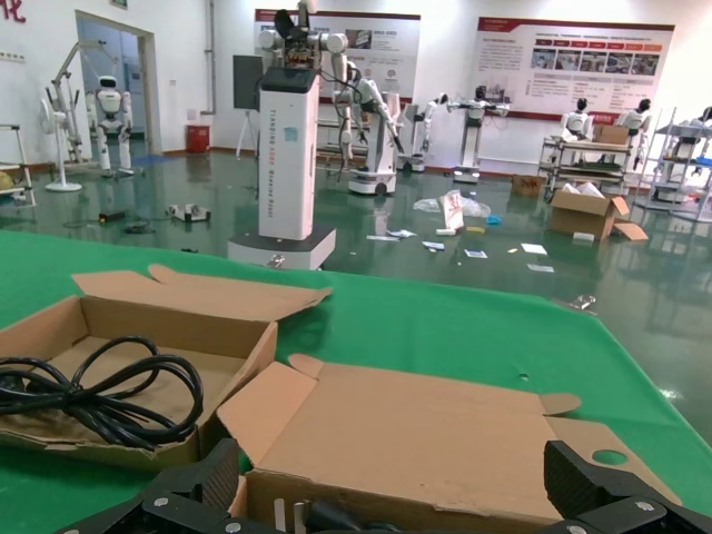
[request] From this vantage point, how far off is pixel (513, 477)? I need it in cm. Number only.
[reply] 32.6
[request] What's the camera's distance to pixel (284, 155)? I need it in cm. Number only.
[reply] 253.3
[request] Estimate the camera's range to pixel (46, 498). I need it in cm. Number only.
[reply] 31.4
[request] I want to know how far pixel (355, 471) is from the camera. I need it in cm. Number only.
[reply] 30.3
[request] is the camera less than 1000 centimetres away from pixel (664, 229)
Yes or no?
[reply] yes
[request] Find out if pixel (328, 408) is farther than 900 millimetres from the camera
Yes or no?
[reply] no
